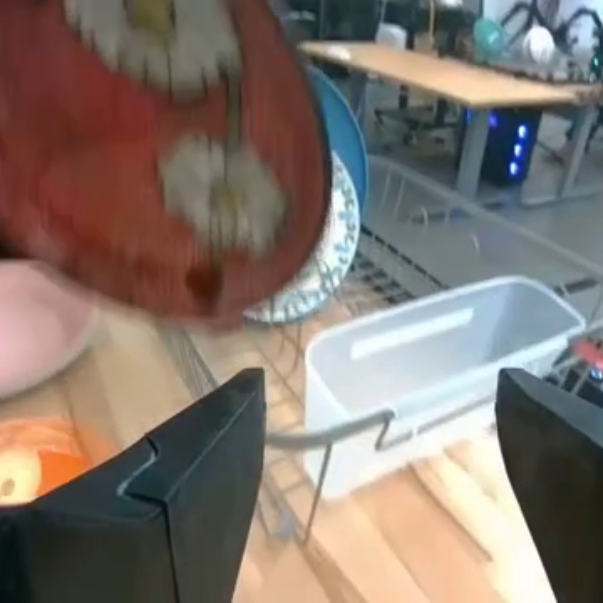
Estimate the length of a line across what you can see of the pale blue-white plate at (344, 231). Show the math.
Actual size ≈ 17.5 cm
Opposite edges: (279, 324), (354, 186)
Size in the image = √((354 − 279)² + (324 − 186)²) = 157 px
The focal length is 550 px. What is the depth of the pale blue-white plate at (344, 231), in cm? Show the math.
Distance = focal length × actual size / size in the image = 550 × 17.5 / 157 = 61.3 cm
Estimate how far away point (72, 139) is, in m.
0.243
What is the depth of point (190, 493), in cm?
6.5
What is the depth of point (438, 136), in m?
4.184
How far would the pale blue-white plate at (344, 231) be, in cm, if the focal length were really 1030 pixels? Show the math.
Distance = focal length × actual size / size in the image = 1030 × 17.5 / 157 = 114.8 cm
